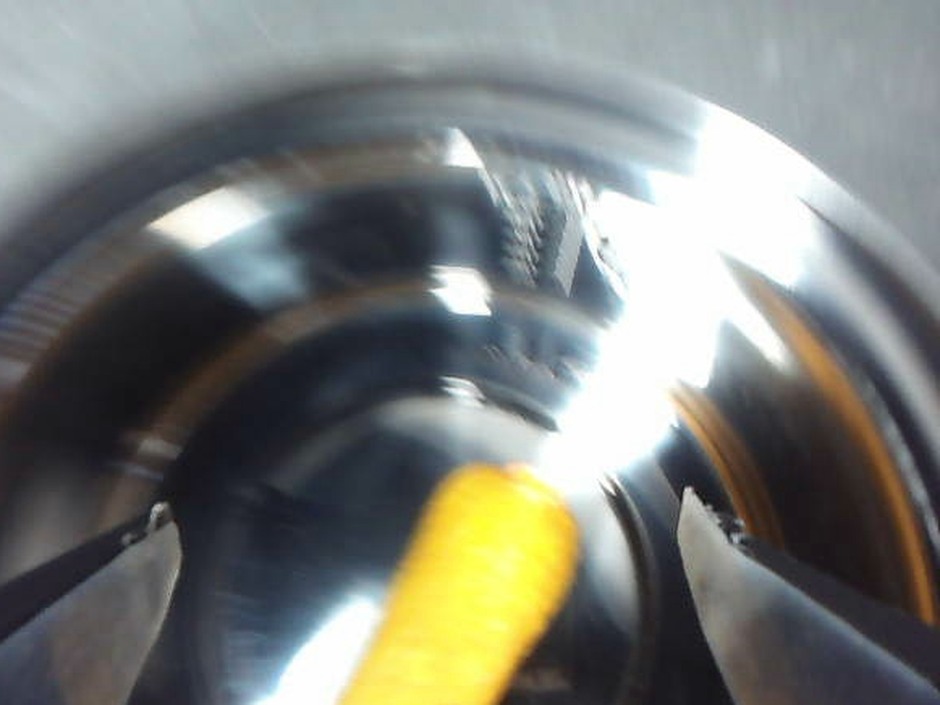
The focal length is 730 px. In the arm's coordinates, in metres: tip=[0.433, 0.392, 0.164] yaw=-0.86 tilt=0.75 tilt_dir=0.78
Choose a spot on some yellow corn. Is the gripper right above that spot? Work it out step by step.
Yellow corn: pixel (463, 633)
Going straight down, the gripper lands at: (445, 563)
Error right in the picture ≈ 0.004 m
Error up in the picture ≈ -0.015 m
Picture right, in the arm's axes = (cos(yaw), sin(yaw)) = (cos(-0.86), sin(-0.86)) = (0.652, -0.758)
Picture up, in the arm's axes = (-sin(yaw), cos(yaw)) = (0.758, 0.652)
Move = error right × picture right + error up × picture up = 0.004 × (0.652, -0.758) + (-0.015) × (0.758, 0.652) = (-0.009, -0.013) m
New position = tip + move = (0.433, 0.392) + (-0.009, -0.013) = (0.424, 0.379) m
Distance to move = √((-0.009)² + (-0.013)²) = 0.016 m
Lined up (within 0.02 m)? 0.016 < 0.02, so yes
